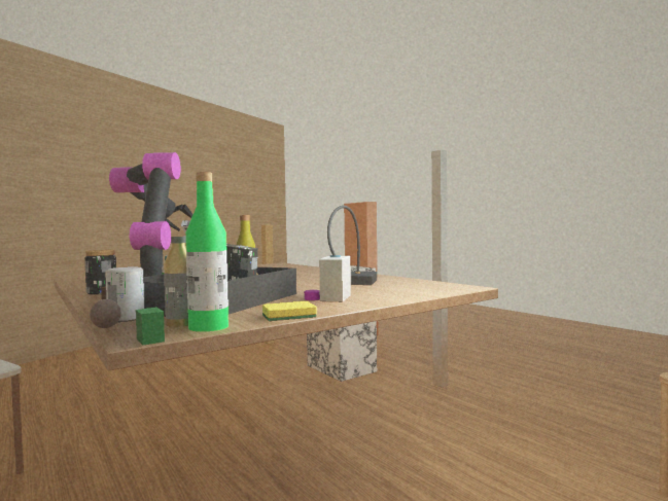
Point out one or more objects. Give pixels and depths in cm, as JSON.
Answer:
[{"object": "ball", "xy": [105, 313], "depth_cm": 81.9}, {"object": "sponge", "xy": [288, 311], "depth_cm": 90.3}, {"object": "bottle", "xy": [206, 262], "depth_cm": 80.0}, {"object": "block", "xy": [149, 326], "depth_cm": 72.1}]

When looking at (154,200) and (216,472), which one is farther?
(216,472)

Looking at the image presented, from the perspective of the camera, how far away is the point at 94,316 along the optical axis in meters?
0.82

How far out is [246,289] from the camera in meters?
1.02

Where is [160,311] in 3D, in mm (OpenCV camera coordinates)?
(-301, 105, 736)

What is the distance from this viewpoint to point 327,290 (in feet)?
3.63

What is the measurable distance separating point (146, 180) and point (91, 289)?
15.49 inches

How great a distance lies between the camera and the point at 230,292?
38.07 inches

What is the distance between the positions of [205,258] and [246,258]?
29.6cm

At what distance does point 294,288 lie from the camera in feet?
4.04

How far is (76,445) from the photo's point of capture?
6.747ft

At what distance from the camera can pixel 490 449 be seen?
2.05m

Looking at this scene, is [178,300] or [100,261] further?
[100,261]

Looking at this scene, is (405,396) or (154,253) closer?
(154,253)

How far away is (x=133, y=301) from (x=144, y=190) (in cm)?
70.1

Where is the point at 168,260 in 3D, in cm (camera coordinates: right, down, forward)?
(-33.0, 2.1, 84.7)

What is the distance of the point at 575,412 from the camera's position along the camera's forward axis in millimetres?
2452

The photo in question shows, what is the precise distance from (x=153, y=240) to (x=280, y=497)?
1.11 meters
